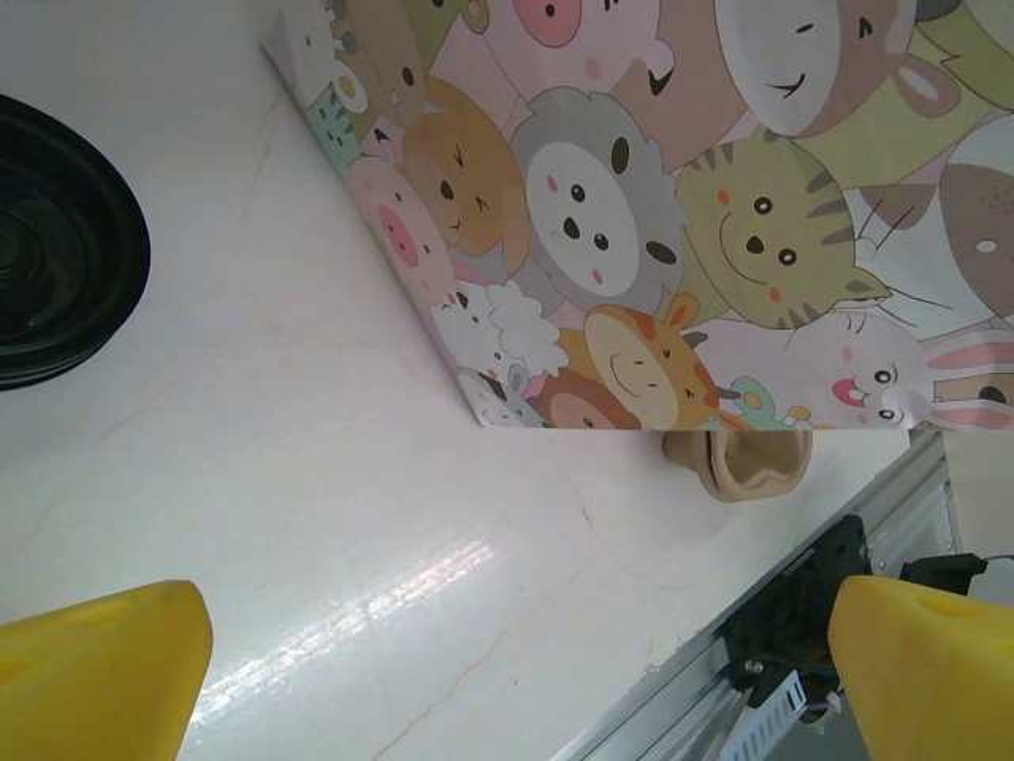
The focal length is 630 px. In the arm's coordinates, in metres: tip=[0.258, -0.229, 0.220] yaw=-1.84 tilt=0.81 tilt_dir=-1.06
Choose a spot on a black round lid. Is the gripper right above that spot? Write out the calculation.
Black round lid: at (75, 249)
Spot straight below the gripper: (226, 501)
Gap right in the image ≈ -0.056 m
Gap up in the image ≈ 0.091 m
Image right, in the arm's axes = (cos(yaw), sin(yaw)) = (cos(-1.84), sin(-1.84)) = (-0.266, -0.964)
Image up, in the arm's axes = (-sin(yaw), cos(yaw)) = (0.964, -0.266)
Move = gap right × image right + gap up × image up = -0.056 × (-0.266, -0.964) + 0.091 × (0.964, -0.266) = (0.103, 0.030) m
Target = tip + move = (0.258, -0.229) + (0.103, 0.030) = (0.361, -0.199) m
Distance to move = √(0.103² + 0.030²) = 0.107 m
Lined up (within 0.02 m)? 0.107 ≥ 0.02, so no
